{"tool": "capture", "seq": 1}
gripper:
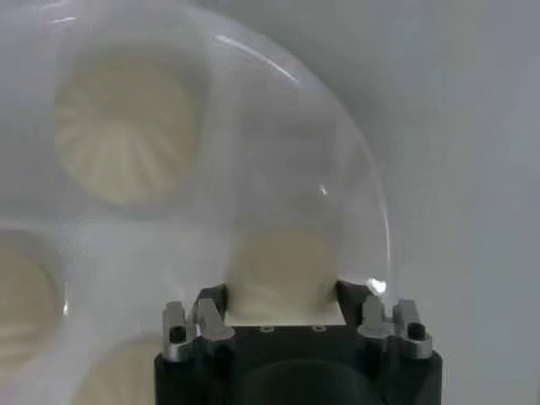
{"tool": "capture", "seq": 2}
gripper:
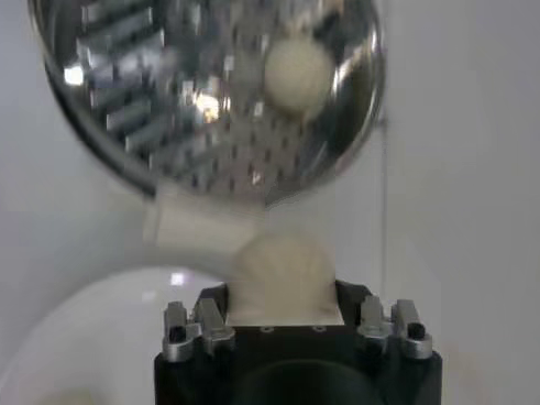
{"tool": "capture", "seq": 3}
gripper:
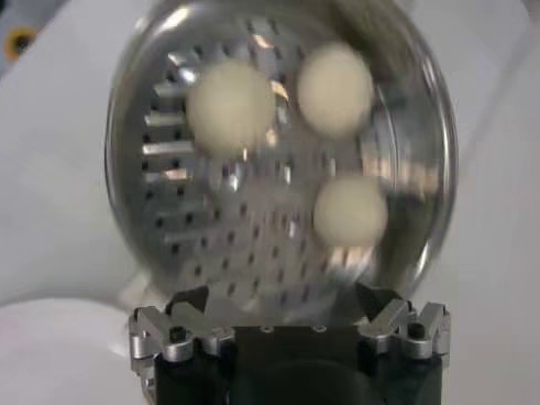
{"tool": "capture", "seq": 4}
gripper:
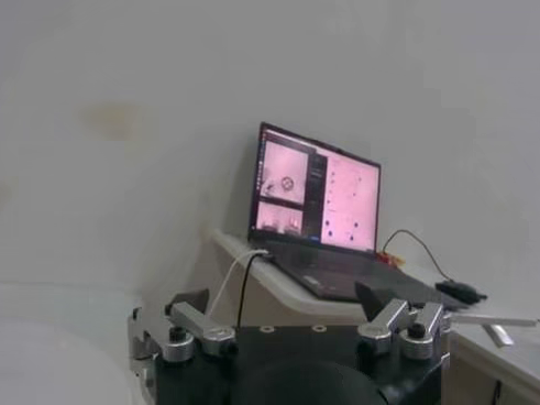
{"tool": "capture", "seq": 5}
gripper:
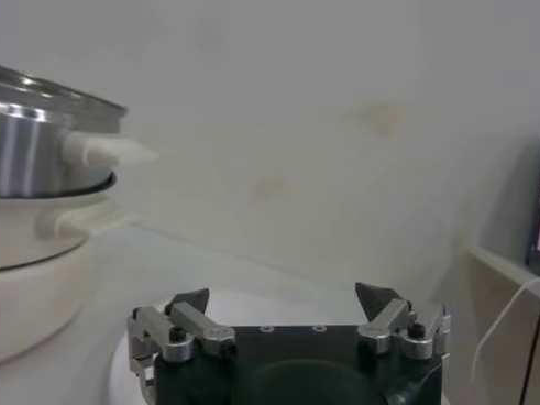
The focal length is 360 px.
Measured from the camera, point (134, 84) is 26 inches away.
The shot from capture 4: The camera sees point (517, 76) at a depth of 48 inches.
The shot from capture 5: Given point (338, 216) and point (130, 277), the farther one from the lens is point (338, 216).
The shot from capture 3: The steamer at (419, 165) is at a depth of 14 inches.
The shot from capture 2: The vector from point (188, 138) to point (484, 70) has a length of 17 inches.
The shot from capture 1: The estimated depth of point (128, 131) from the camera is 8 inches.
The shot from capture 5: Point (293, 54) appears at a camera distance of 25 inches.
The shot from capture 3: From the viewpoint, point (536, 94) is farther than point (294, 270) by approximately 13 inches.
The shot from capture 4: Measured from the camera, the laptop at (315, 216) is 32 inches away.
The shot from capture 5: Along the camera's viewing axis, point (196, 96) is 26 inches out.
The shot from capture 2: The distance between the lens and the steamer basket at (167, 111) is 13 inches.
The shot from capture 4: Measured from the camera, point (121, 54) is 26 inches away.
